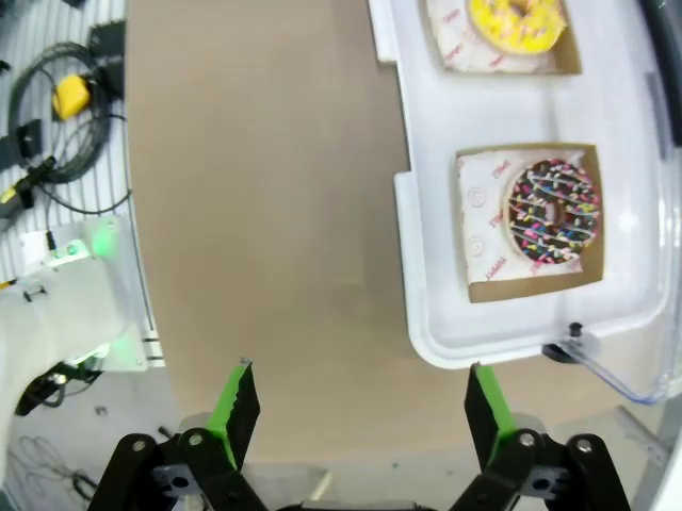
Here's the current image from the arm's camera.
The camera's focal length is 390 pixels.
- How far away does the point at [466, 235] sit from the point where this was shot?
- 33.0 cm
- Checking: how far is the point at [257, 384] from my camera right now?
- 37.8 cm
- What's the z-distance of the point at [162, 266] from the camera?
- 35.8 cm
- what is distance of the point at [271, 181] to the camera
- 34.1 cm
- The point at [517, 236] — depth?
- 31.3 cm
